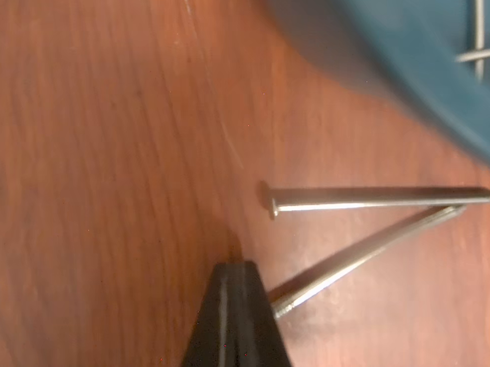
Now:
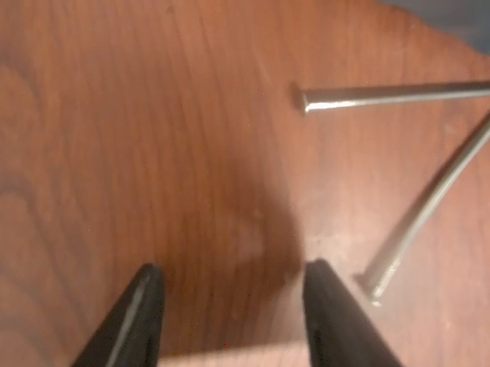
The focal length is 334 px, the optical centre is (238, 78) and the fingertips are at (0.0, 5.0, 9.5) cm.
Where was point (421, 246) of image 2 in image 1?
[396, 325]
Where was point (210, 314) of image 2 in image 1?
out of view
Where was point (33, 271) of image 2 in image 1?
out of view
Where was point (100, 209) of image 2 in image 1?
[64, 300]
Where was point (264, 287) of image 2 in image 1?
out of view
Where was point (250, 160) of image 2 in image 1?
[220, 244]
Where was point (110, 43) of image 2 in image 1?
[75, 128]
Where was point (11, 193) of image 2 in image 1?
out of view
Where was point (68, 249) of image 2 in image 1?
[29, 343]
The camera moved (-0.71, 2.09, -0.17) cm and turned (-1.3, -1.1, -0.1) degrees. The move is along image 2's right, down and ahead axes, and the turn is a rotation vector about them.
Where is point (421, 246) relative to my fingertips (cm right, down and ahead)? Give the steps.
In image 1: (396, 325)
Lens distortion: small
With the camera's turn undone = (396, 325) rotated by (1.3, 1.1, 0.1) degrees = (401, 316)
Disparity in y = 316 - 246 = 70 px
Pixels from centre = 316 - 78 = 238 px
Depth = (focal length * move down - pixels from centre * move ahead) / disparity = (334 * 2.09 - 238 * (-0.17)) / 70 = (698.06 - (-40.46)) / 70 = 738.52 / 70 = 10.6 cm
Right of the camera: about 5.9 cm
Down from the camera: about 5.0 cm
From the fingertips = (right, down, depth) - fingertips = (5.9, 5.0, 10.6) - (0.0, 5.0, 9.5) = (5.9, 0.0, 1.1) cm
Would closing now pinch that exact spot? no
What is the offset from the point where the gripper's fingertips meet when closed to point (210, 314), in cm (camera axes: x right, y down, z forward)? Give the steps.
In image 1: out of view, so can't triangulate
Estimated depth: about 10.4 cm
Right of the camera: about -0.8 cm
Down from the camera: about 6.9 cm
From the fingertips = (right, down, depth) - fingertips = (-0.8, 6.9, 10.4) - (0.0, 5.0, 9.5) = (-0.8, 1.9, 0.9) cm
Would closing now pinch that exact spot? no
